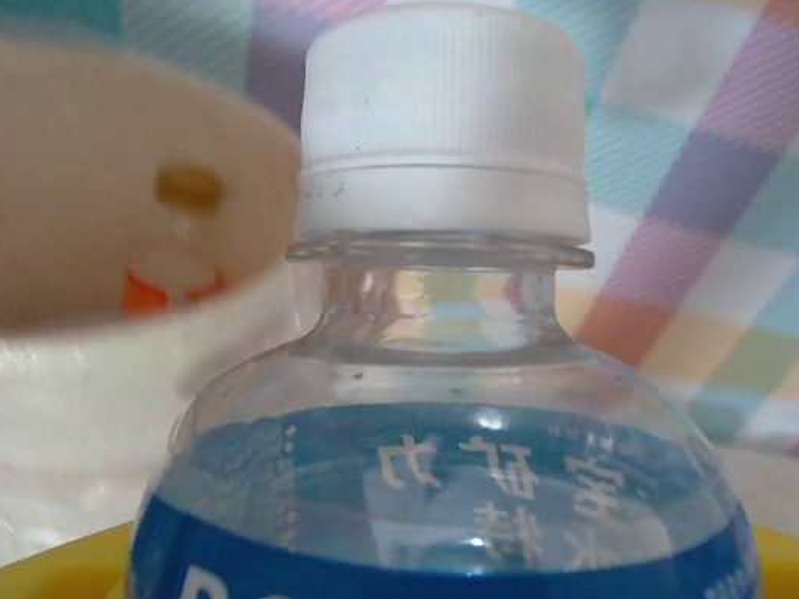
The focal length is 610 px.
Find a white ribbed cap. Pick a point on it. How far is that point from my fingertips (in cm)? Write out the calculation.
Where the fingertips would meet: at (432, 532), depth ≈ 9.3 cm
White ribbed cap: at (445, 108), depth ≈ 8.0 cm
Forward = object depth − fingertip depth = 8.0 − 9.3 = -1.3 cm
Right of the fingertips ≈ 0.1 cm
Down from the fingertips ≈ -6.1 cm
Total distance = √(forward² + right² + down²) = √((-1.3)² + 0.1² + (-6.1)²) = 6.2 cm
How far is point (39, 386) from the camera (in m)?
0.21
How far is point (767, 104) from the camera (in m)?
0.48
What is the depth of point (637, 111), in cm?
47.8
